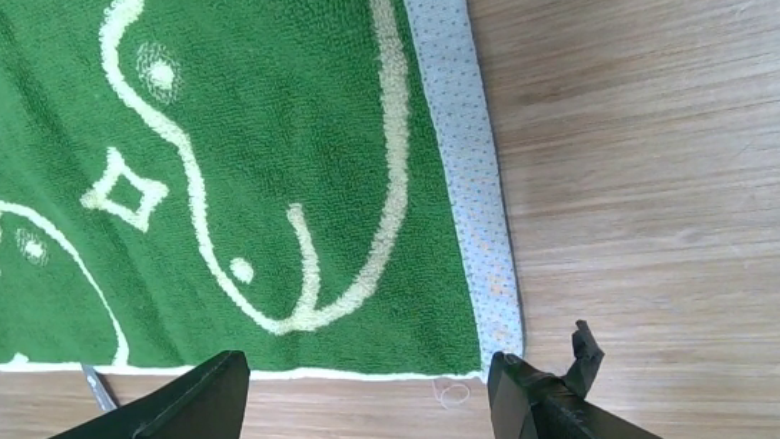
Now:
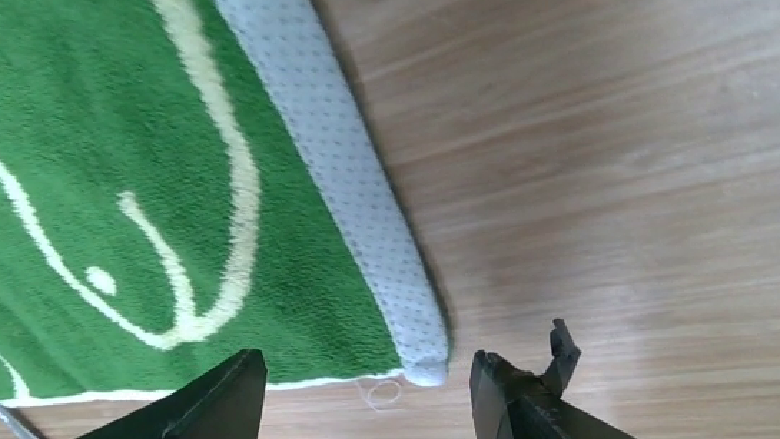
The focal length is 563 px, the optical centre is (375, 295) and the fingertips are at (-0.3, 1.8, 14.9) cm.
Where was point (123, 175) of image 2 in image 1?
[298, 190]
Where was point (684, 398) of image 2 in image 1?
[695, 422]
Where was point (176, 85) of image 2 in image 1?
[367, 133]
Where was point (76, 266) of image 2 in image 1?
[223, 256]
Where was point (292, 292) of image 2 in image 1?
[407, 299]
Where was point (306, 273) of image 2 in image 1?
[422, 285]
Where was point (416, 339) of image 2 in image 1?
[498, 348]
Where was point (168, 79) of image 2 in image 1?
[362, 128]
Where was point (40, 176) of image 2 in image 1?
[227, 182]
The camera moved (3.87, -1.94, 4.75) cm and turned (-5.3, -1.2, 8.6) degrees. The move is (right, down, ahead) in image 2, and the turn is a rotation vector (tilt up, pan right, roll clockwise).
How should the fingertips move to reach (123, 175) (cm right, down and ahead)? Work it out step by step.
Same point in image 1: (298, 190)
Lens distortion: small
With the camera's turn undone = (298, 190) rotated by (5.3, 1.2, -8.6) degrees = (289, 148)
Disparity in x = 289 − 123 = 166 px
Pixels from centre = 289 − 375 = -86 px
Depth = (focal length × move right − pixels from centre × move ahead) / disparity = (563 × 3.87 − (-86) × 4.75) / 166 = (2178.81 − (-408.5)) / 166 = 2587.31 / 166 = 15.6 cm
Right of the camera = (x − centre x) × depth / focal length = (123 − 375) × 15.6 / 563 = -7.0 cm
Down from the camera = (y − centre y) × depth / focal length = (175 − 295) × 15.6 / 563 = -3.3 cm
Offset = (right, down, depth) − fingertips = (-7.0, -3.3, 15.6) − (-0.3, 1.8, 14.9) = (-6.7, -5.1, 0.7) cm
Between the fingers? no
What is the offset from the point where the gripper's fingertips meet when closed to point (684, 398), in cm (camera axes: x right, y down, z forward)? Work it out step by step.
Same point in image 1: (695, 422)
Lens distortion: small
With the camera's turn undone = (695, 422) rotated by (5.3, 1.2, -8.6) degrees = (718, 320)
Disparity in y = 320 − 398 = -78 px
Pixels from centre = 320 − 295 = 25 px
Depth = (focal length × move down − pixels from centre × move ahead) / disparity = (563 × (-1.94) − 25 × 4.75) / (-78) = (-1092.22 − 118.75) / (-78) = -1210.97 / (-78) = 15.5 cm
Right of the camera = (x − centre x) × depth / focal length = (684 − 375) × 15.5 / 563 = 8.5 cm
Down from the camera = (y − centre y) × depth / focal length = (398 − 295) × 15.5 / 563 = 2.8 cm
Offset = (right, down, depth) − fingertips = (8.5, 2.8, 15.5) − (-0.3, 1.8, 14.9) = (8.8, 1.0, 0.6) cm
Between the fingers? no
